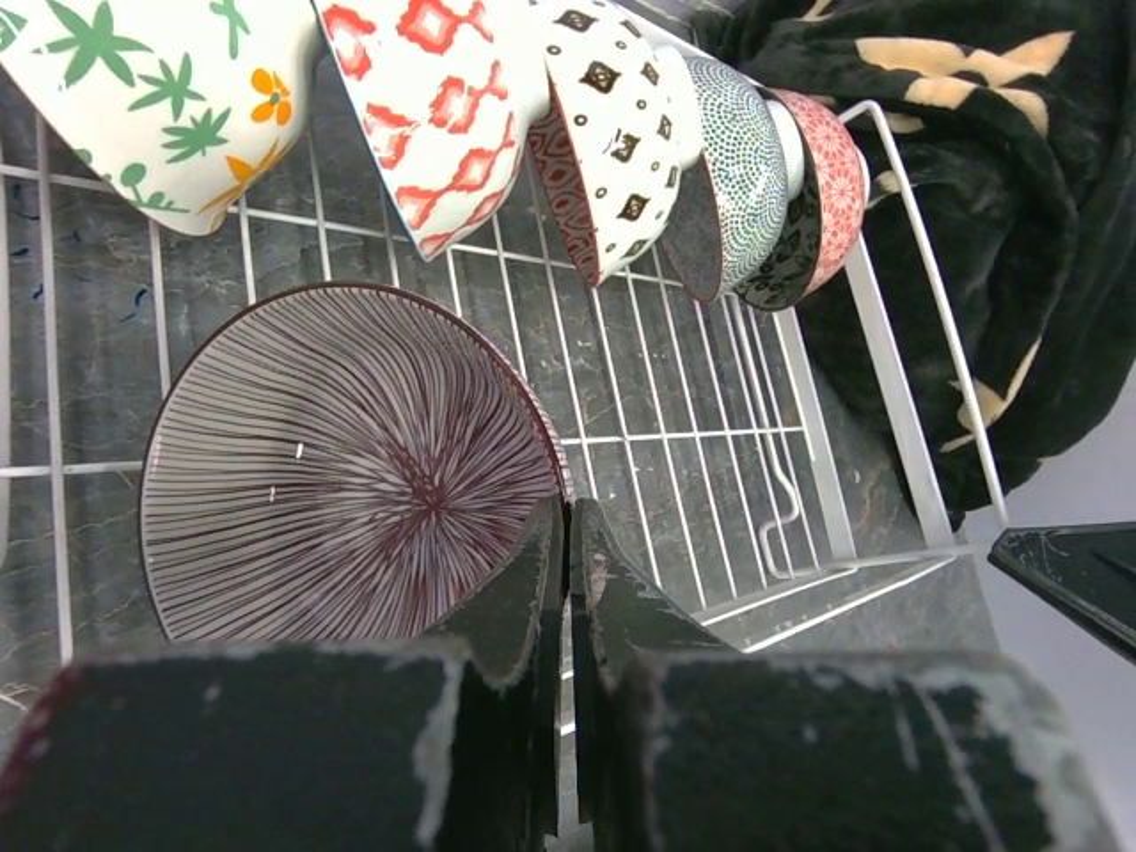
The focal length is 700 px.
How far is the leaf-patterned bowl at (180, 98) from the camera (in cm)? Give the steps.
Actual size ≈ 6.0 cm
Edges: (45, 118), (304, 118)
Size in the image = 304 - 45 = 259 px
Depth = focal length * actual size / size in the image = 700 * 6.0 / 259 = 16.2 cm
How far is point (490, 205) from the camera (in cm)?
22.6
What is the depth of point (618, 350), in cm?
39.6
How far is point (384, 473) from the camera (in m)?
0.194
